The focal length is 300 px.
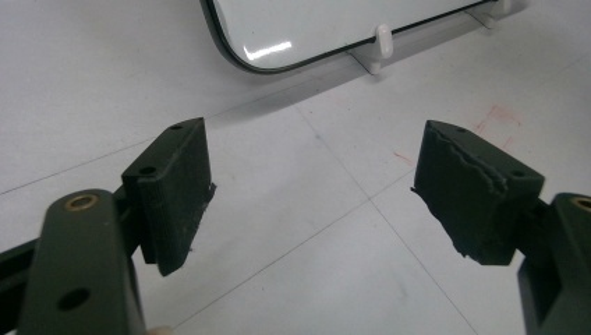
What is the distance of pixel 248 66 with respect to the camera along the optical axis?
162 mm

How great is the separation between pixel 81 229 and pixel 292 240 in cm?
10.3

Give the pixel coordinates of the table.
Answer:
[300, 278]

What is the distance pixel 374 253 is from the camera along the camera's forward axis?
15.8cm

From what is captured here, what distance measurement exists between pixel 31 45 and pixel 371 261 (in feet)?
0.768

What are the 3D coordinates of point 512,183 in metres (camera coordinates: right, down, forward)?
(0.052, 0.004, 0.071)

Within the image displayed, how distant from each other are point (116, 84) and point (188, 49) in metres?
0.053

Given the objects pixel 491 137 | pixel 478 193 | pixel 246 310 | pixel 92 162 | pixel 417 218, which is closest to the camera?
pixel 478 193

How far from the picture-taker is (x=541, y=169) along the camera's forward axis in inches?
8.55

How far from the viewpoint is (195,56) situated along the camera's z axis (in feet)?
0.668

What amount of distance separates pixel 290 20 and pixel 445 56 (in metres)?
0.165

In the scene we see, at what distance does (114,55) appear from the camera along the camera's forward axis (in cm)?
19.0

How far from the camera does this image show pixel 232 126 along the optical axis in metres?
0.180

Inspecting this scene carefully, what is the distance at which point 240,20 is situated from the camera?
0.499 feet

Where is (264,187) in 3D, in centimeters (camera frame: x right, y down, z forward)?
(-1.6, 1.1, 16.4)

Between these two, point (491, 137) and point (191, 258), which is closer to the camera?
point (191, 258)

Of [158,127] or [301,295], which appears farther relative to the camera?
[158,127]

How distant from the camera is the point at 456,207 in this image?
3.43 inches
